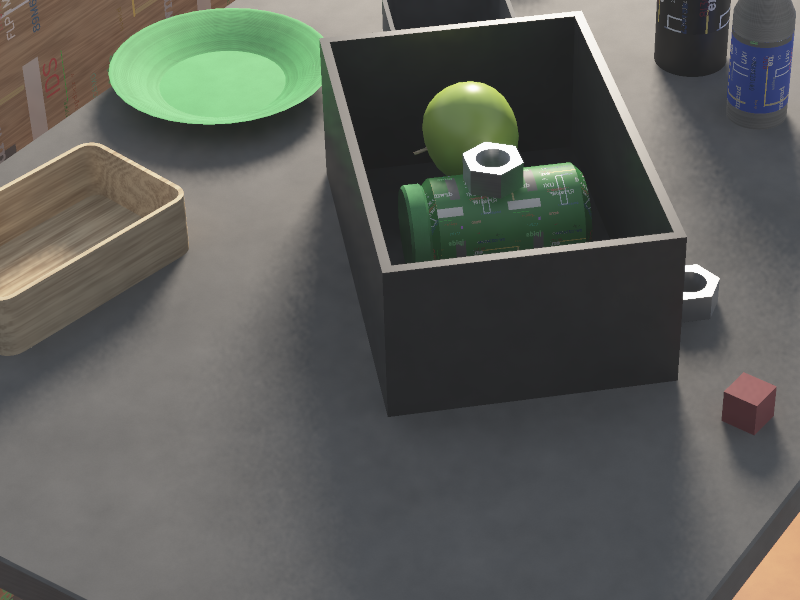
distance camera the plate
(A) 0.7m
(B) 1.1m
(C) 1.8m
(C) 1.8m
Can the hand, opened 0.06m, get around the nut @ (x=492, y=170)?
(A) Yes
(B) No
(A) Yes
